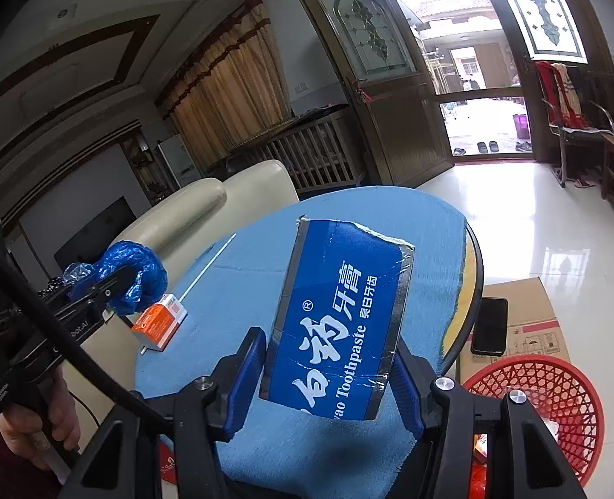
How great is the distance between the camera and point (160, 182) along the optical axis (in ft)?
13.555

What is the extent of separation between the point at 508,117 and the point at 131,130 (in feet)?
18.411

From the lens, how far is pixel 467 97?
184.7 centimetres

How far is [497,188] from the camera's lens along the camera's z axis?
5.360 ft

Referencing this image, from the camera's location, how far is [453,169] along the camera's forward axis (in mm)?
2208

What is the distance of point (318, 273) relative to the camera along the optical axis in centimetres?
10.7

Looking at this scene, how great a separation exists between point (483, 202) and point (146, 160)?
16.300 feet

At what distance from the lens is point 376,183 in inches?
85.56

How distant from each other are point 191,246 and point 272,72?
2677 millimetres

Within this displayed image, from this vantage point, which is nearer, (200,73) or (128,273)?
(128,273)

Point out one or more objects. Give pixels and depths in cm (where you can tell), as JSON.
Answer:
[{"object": "blue-covered table", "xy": [402, 218], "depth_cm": 56.9}, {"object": "torn blue toothpaste box", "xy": [342, 321], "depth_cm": 10.0}, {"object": "red mesh basket", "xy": [572, 393]}, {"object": "orange carton", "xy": [159, 323], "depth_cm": 52.5}, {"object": "crumpled blue plastic bag", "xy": [135, 269], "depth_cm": 19.8}]

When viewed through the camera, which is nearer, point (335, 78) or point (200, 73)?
point (335, 78)

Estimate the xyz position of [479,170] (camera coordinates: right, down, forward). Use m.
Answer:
(1.613, -0.777, 2.006)

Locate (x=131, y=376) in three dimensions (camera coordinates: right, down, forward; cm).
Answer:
(-61.3, 42.4, 67.2)

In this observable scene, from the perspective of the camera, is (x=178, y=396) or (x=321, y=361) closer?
(x=178, y=396)

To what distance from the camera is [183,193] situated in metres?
0.885

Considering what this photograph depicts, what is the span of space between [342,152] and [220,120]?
231.2 cm

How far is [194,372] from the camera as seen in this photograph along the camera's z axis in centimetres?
41.3
